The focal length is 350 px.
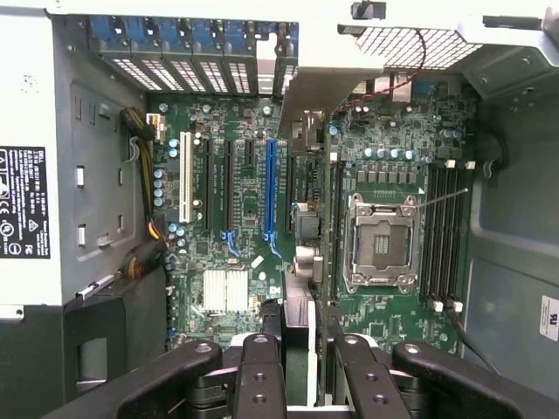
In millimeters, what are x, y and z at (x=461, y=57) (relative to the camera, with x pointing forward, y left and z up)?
(270, -145, 124)

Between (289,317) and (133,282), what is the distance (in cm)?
18.3

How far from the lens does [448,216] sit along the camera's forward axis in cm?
35.1

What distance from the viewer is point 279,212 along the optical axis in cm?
34.4

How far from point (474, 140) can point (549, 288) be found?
161 millimetres

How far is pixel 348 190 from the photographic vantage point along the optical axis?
34.6 cm

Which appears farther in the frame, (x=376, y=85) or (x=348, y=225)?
(x=348, y=225)

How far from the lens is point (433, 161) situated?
0.346 metres

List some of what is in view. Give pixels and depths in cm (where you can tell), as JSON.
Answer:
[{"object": "gpu", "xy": [301, 261]}, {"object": "green motherboard", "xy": [384, 132], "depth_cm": 34.3}]

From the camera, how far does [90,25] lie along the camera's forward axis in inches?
8.57

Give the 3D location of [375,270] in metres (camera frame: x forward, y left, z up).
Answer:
(0.351, -0.099, -0.058)

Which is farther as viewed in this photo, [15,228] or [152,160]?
[152,160]

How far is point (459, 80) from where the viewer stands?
0.314 m

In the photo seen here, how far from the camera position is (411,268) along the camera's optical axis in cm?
35.4

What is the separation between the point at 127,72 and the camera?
10.39 inches

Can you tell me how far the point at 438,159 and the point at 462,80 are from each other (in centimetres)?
7.5

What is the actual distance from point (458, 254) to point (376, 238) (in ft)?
0.290

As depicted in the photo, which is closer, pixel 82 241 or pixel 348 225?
pixel 82 241
